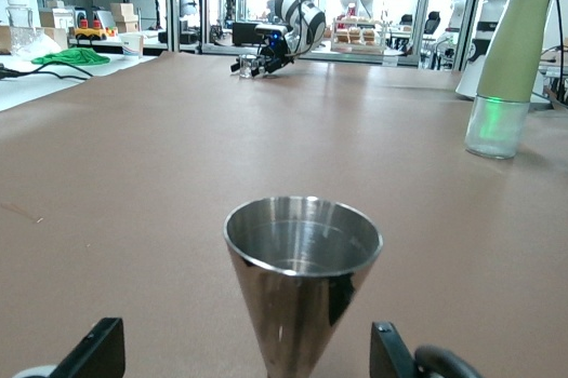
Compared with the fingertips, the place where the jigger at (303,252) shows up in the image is higher.
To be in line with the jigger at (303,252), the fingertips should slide 2.1 centimeters to the right.
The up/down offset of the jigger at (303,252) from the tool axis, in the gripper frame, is 4.0 centimeters up.
